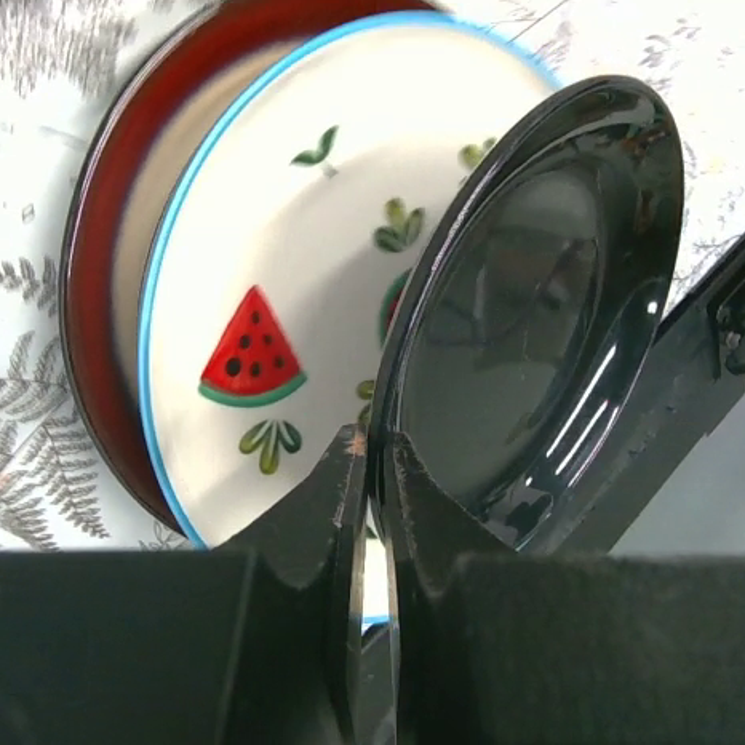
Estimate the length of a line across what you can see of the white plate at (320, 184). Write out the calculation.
True size ≈ 15.8 cm
Edge pixels: (161, 482), (439, 14)
Apparent size = √((439 - 161)² + (482 - 14)²) = 544 px
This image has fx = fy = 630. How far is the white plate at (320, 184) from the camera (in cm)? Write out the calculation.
Distance from the camera = focal length × true size / apparent size = 630 × 15.8 / 544 = 18.3 cm
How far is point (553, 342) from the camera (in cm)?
21.4
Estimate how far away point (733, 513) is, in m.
0.582
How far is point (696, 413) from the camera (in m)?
0.473
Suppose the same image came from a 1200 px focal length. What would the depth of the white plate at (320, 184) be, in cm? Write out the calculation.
Distance from the camera = focal length × true size / apparent size = 1200 × 15.8 / 544 = 34.9 cm
